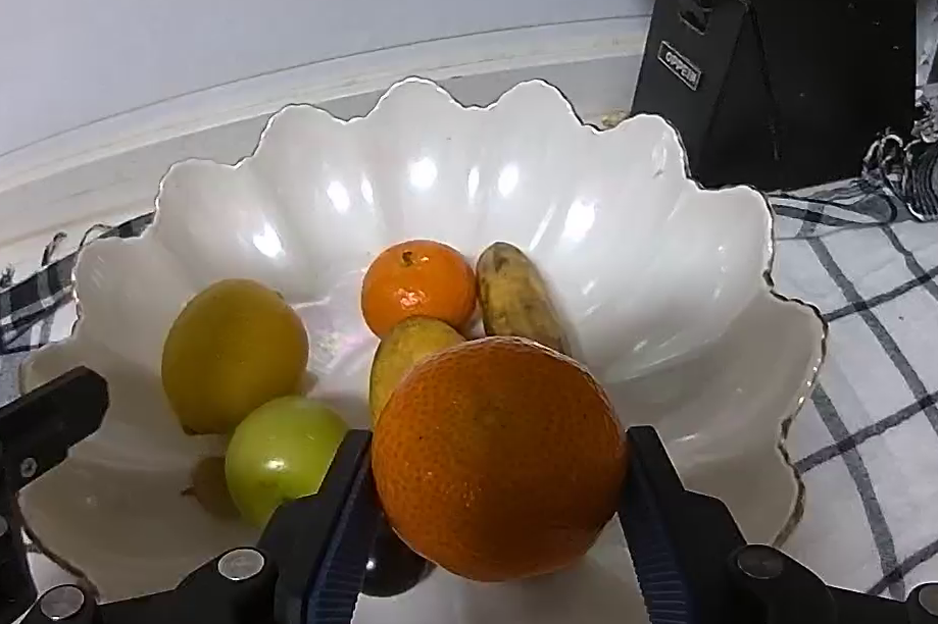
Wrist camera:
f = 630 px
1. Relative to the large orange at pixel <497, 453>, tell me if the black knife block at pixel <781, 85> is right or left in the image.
right
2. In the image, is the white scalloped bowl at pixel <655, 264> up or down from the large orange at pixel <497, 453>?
up
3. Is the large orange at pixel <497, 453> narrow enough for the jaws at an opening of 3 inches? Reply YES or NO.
YES
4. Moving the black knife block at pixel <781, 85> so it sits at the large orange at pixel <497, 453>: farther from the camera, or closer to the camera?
closer
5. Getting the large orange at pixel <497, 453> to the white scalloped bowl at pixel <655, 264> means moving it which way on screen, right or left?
right
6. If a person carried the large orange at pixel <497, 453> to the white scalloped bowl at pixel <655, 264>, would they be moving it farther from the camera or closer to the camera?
farther
